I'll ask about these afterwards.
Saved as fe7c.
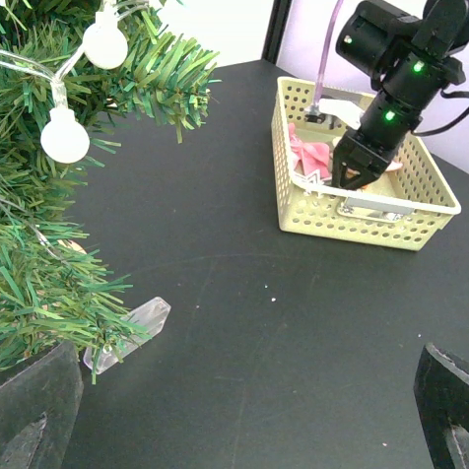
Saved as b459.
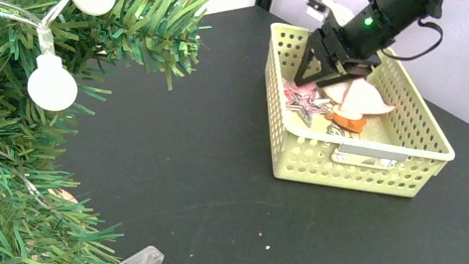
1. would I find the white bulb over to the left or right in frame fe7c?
left
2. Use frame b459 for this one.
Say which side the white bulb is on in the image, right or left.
left
